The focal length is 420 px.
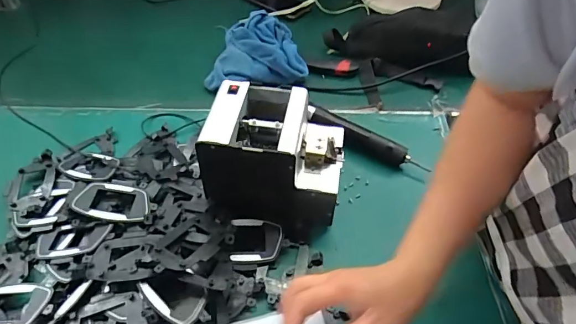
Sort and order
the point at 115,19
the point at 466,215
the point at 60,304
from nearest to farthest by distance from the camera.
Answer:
the point at 466,215 → the point at 60,304 → the point at 115,19

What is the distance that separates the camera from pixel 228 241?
535mm

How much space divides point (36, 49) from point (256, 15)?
0.54 metres

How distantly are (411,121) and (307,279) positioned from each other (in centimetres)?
44.6

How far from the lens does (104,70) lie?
3.370ft

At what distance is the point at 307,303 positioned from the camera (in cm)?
38.3

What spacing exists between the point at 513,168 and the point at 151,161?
497 millimetres

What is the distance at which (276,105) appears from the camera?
1.961 feet

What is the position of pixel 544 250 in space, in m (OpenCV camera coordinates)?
(0.220, 0.075, 0.369)

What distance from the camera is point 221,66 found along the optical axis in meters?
0.79

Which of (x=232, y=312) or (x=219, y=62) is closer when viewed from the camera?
(x=232, y=312)

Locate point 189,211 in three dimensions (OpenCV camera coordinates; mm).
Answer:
(-137, 69, 578)

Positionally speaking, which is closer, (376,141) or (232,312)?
(232,312)

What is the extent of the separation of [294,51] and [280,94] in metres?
0.28

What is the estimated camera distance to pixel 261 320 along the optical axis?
46.5cm

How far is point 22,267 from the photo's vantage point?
0.54m

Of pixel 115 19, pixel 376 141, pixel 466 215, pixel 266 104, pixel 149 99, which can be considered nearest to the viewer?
pixel 466 215

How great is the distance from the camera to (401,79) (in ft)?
2.66

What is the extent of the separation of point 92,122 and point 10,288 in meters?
0.32

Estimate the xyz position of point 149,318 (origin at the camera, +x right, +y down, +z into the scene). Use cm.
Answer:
(-15.6, 17.5, 46.9)

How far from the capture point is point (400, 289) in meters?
0.38

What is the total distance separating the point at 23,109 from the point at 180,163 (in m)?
0.36
